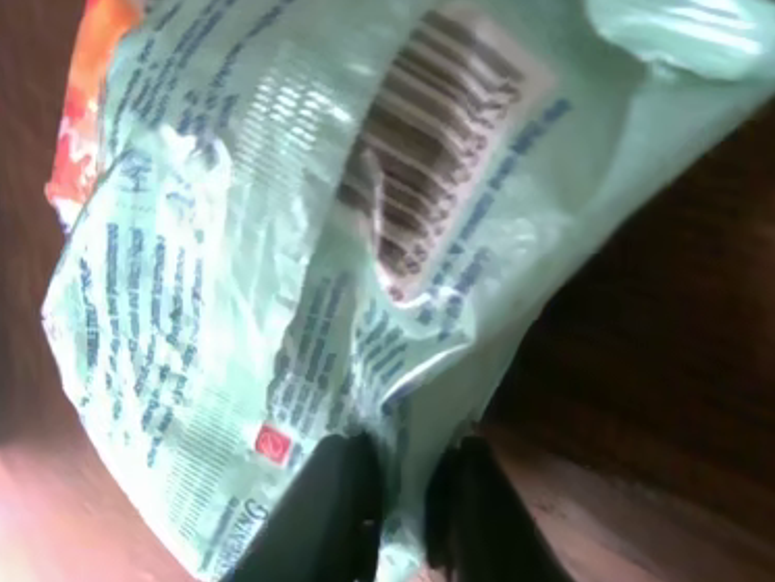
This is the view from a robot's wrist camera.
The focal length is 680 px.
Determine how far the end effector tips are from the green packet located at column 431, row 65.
60 mm

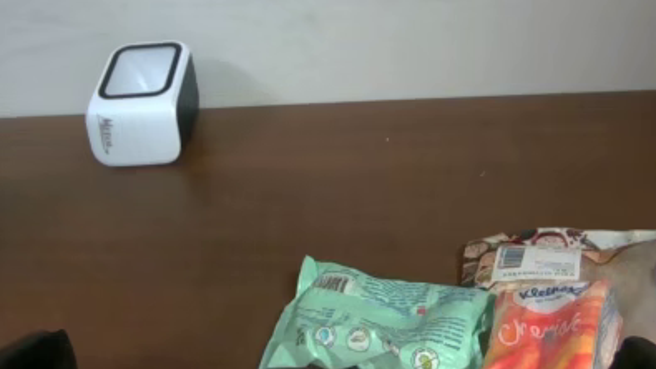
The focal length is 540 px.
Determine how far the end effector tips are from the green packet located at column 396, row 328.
188 mm

